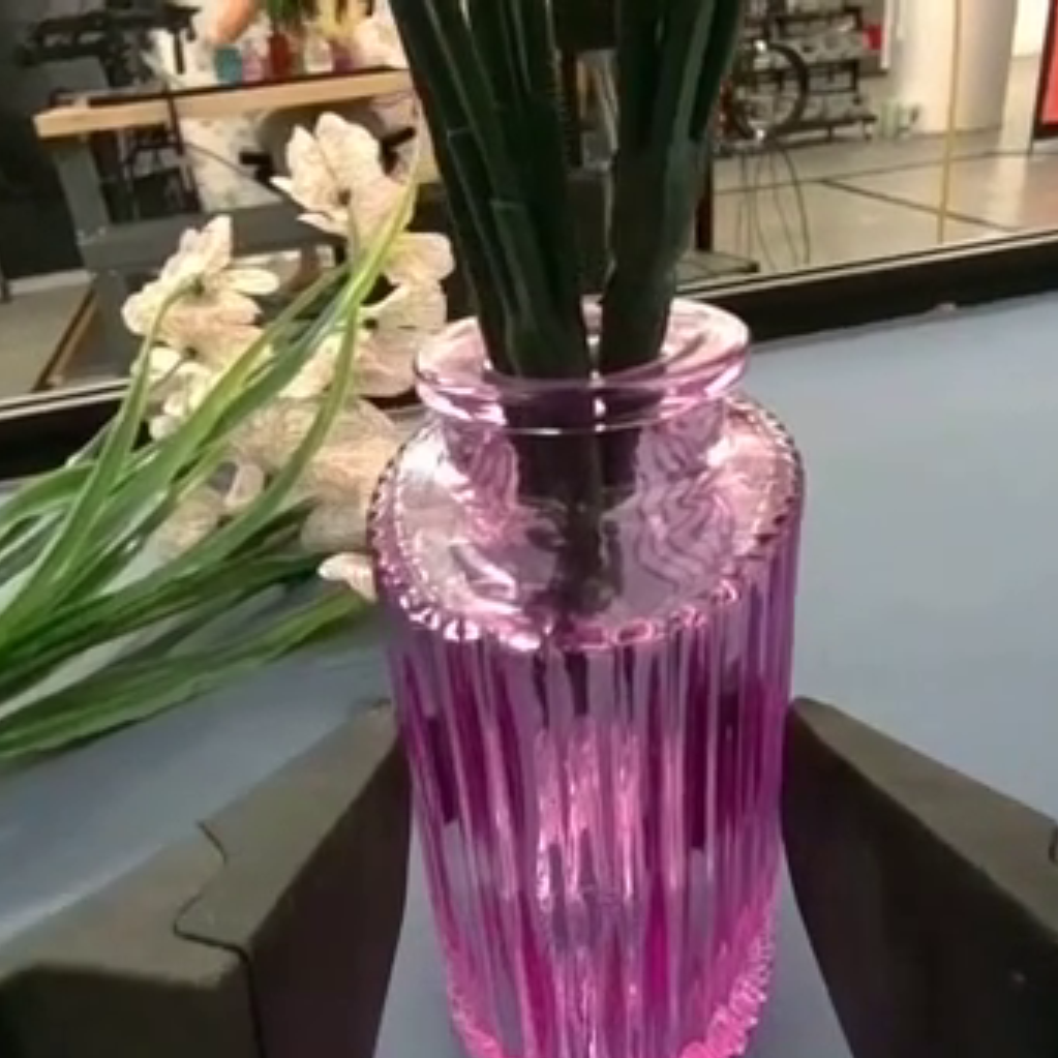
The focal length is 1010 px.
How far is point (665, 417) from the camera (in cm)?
8.5
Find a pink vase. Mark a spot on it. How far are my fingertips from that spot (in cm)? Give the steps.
Where the fingertips would meet: pixel (598, 743), depth: about 11.0 cm
Pink vase: pixel (591, 600), depth: about 8.6 cm
Forward = object depth - fingertip depth = 8.6 - 11.0 = -2.4 cm
Right of the fingertips: about -0.3 cm
Down from the fingertips: about -1.6 cm
Straight-line distance = sqrt(forward^2 + right^2 + down^2) = sqrt((-2.4)^2 + (-0.3)^2 + (-1.6)^2) = 2.9 cm
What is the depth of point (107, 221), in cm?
254.3
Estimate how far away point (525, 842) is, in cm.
9.5
